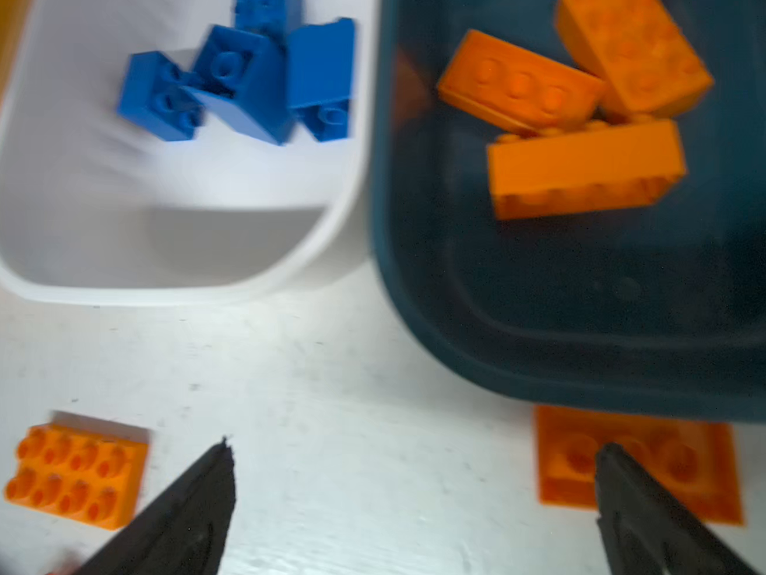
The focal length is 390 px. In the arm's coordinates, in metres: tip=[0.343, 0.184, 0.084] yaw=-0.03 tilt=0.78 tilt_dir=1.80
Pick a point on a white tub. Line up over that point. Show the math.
White tub: at (161, 291)
Where the gripper would land: (453, 419)
Offset right in the image ≈ -0.083 m
Offset up in the image ≈ 0.042 m
Image right, in the arm's axes = (cos(yaw), sin(yaw)) = (cos(-0.03), sin(-0.03)) = (1.000, -0.030)
Image up, in the arm's axes = (-sin(yaw), cos(yaw)) = (0.030, 1.000)
Move = offset right × image right + offset up × image up = -0.083 × (1.000, -0.030) + 0.042 × (0.030, 1.000) = (-0.082, 0.044) m
Target = tip + move = (0.343, 0.184) + (-0.082, 0.044) = (0.261, 0.228) m
Length of the move = √((-0.082)² + 0.044²) = 0.093 m
Lined up already (within 0.02 m)? 0.093 ≥ 0.02, so no
